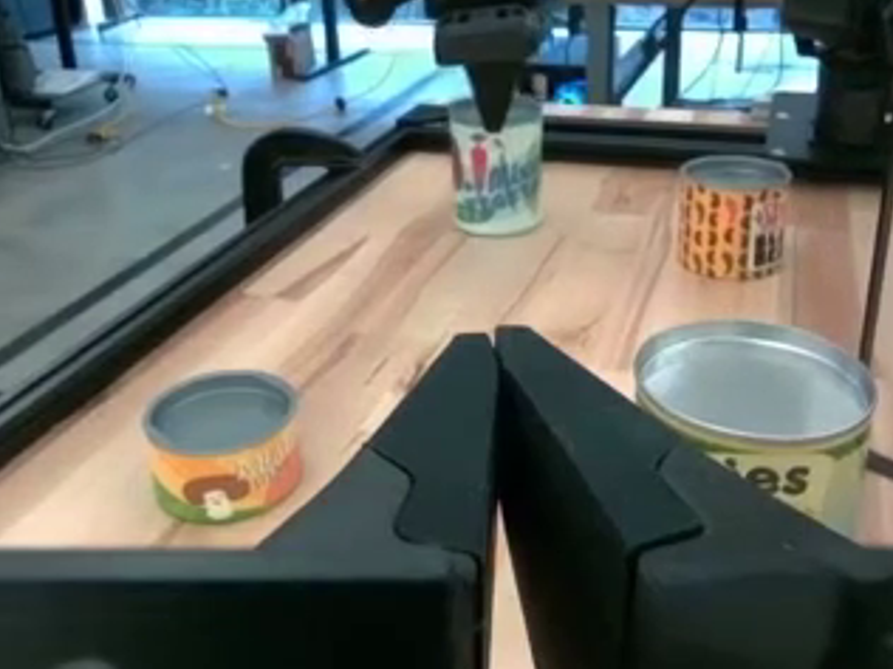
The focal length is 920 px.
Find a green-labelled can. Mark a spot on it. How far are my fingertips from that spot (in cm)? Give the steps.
Where the fingertips would meet: at (489, 369), depth ≈ 11.0 cm
Green-labelled can: at (750, 385), depth ≈ 26.7 cm
Ahead = object depth - fingertip depth = 26.7 - 11.0 = 15.7 cm
Right of the fingertips ≈ 9.1 cm
Down from the fingertips ≈ 3.2 cm
Straight-line distance = √(ahead² + right² + down²) = √(15.7² + 9.1² + 3.2²) = 18.4 cm
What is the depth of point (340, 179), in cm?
70.8
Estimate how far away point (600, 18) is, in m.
1.982
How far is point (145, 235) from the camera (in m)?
2.745
